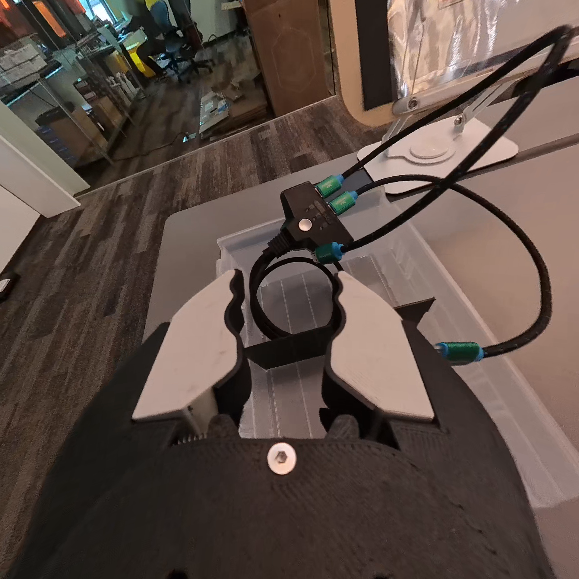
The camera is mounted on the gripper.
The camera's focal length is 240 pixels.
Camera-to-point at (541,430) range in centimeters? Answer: 15.0cm.
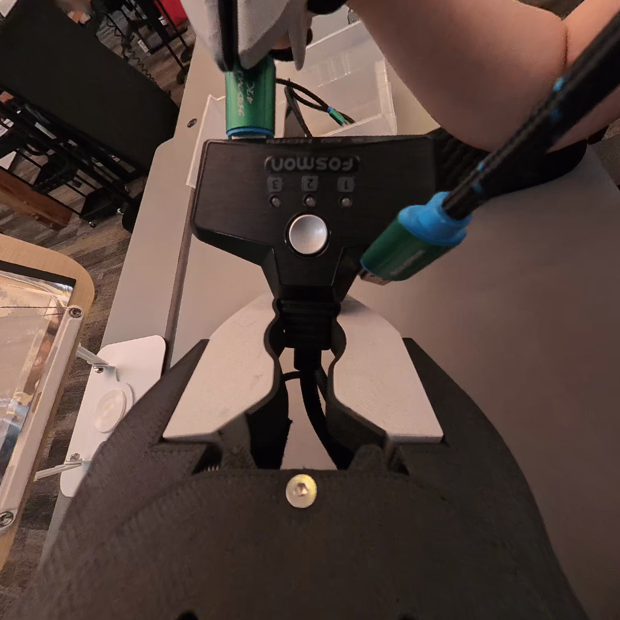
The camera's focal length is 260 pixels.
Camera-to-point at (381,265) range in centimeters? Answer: 8.1cm.
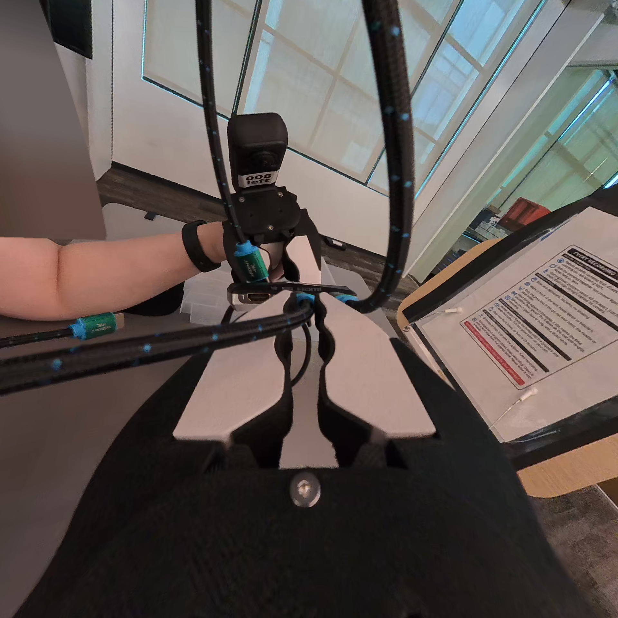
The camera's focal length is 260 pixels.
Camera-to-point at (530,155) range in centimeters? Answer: 328.6cm.
